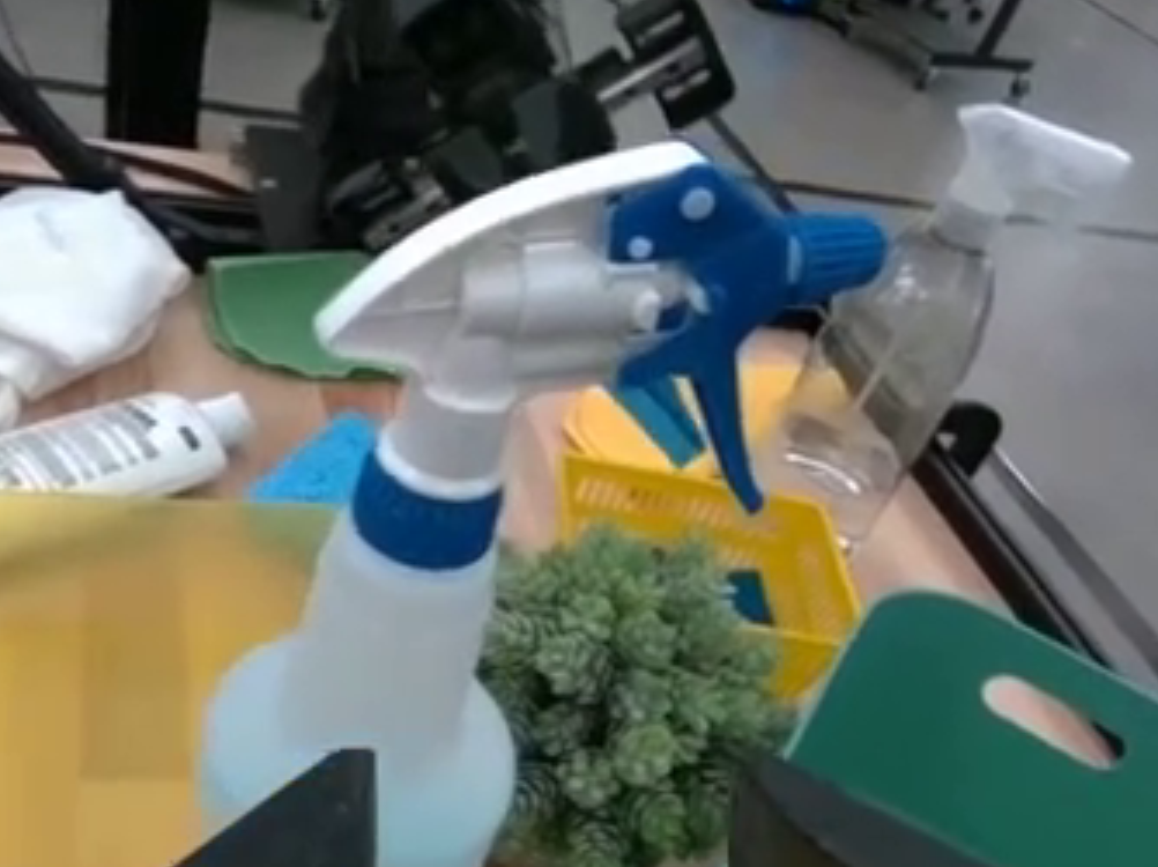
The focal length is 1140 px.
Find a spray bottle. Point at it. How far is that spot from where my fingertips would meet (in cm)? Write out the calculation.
Where the fingertips would meet: at (565, 800), depth: about 10.9 cm
Spray bottle: at (903, 338), depth: about 59.1 cm
Ahead = object depth - fingertip depth = 59.1 - 10.9 = 48.2 cm
Right of the fingertips: about 22.4 cm
Down from the fingertips: about -15.9 cm
Distance = sqrt(ahead^2 + right^2 + down^2) = sqrt(48.2^2 + 22.4^2 + (-15.9)^2) = 55.5 cm
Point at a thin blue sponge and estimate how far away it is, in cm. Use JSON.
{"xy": [317, 476], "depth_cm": 59.4}
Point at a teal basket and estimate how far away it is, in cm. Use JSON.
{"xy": [1156, 840], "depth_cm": 46.9}
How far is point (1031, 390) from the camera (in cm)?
295.7
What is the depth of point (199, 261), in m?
0.74
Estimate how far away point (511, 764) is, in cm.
30.9
